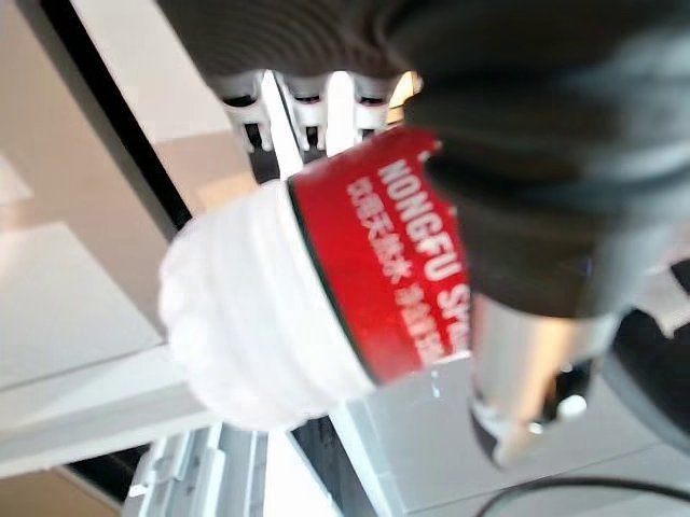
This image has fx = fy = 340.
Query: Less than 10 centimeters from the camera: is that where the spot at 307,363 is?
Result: Yes
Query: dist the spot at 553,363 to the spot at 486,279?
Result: 2.1 centimeters
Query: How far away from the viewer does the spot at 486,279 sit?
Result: 6.4 centimeters
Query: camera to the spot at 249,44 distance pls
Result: 6.9 centimeters
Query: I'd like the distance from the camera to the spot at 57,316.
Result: 24.1 centimeters
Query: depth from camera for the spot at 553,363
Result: 6.6 centimeters
